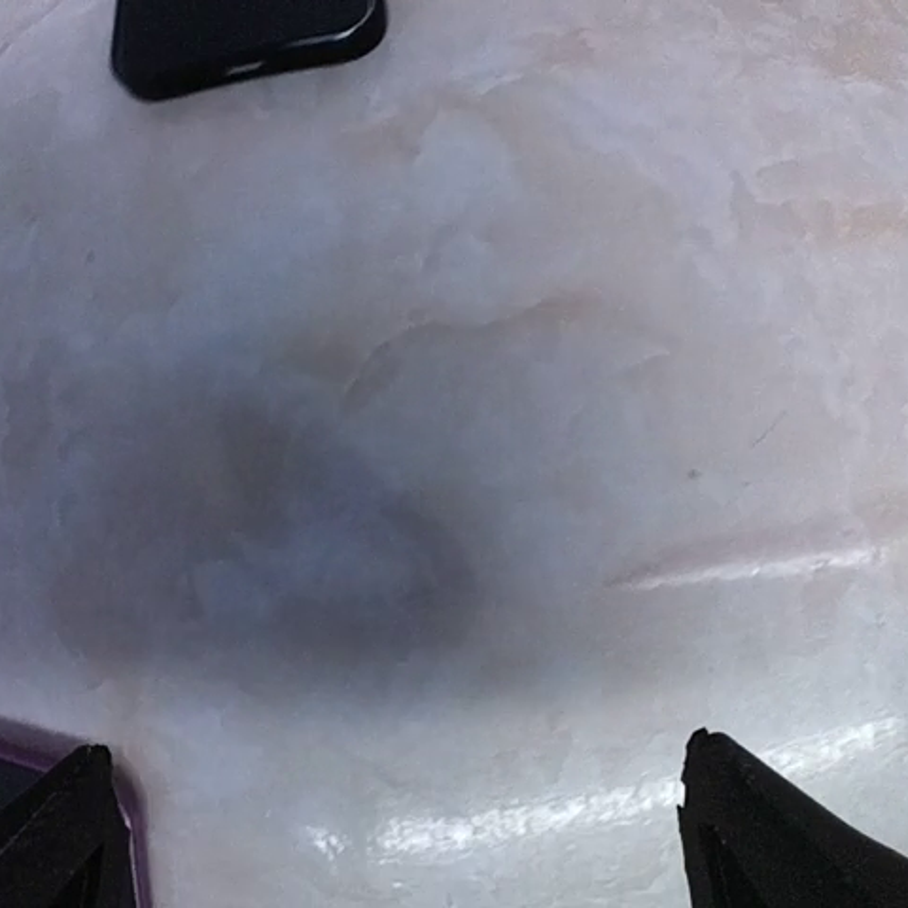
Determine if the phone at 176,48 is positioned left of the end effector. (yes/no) yes
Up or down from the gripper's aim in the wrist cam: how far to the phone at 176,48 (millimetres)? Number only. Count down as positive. -118
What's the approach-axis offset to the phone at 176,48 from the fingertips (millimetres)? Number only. 116
